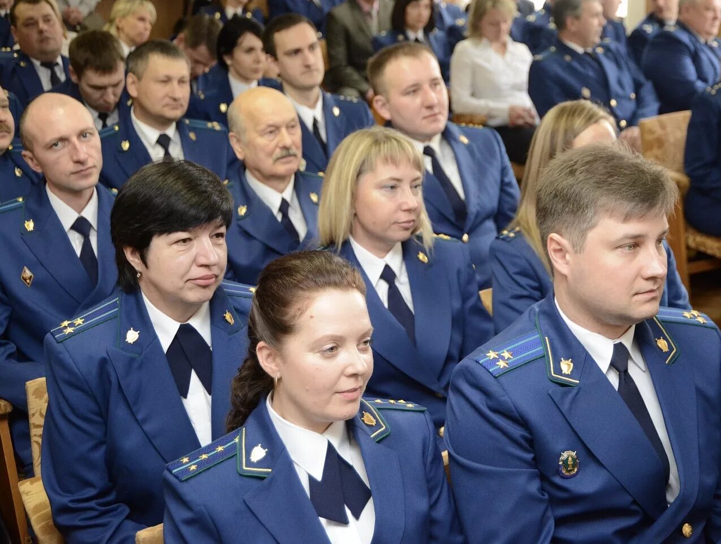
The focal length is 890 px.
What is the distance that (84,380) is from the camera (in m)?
1.88

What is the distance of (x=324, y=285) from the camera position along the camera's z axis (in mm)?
1542

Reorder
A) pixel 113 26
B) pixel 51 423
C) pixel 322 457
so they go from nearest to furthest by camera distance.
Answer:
pixel 322 457
pixel 51 423
pixel 113 26

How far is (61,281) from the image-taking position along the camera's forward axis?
261cm

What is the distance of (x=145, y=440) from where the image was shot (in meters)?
1.92

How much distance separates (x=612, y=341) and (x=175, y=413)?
0.93 metres

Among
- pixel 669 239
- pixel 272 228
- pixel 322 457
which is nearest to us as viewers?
pixel 322 457

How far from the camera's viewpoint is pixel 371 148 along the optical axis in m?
2.40

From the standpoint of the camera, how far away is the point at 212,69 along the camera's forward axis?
16.2 feet

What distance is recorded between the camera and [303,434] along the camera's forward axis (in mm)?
1533

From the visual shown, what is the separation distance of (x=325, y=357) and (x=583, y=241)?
1.67 feet

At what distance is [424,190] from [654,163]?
156 centimetres

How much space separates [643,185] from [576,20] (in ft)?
12.6

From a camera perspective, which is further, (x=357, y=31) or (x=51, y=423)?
(x=357, y=31)

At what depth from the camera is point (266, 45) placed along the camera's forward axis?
4348mm

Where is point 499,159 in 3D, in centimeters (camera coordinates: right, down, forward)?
(52, -42, 334)

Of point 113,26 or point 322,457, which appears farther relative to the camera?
point 113,26

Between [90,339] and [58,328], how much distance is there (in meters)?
0.08

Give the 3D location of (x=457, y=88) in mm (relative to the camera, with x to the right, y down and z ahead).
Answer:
(580, -1093, 5289)

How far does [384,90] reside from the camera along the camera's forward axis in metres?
3.33

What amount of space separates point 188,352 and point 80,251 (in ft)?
2.86

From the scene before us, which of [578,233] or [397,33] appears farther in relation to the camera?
[397,33]

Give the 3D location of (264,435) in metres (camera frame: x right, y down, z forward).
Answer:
(-0.17, 0.28, 1.53)
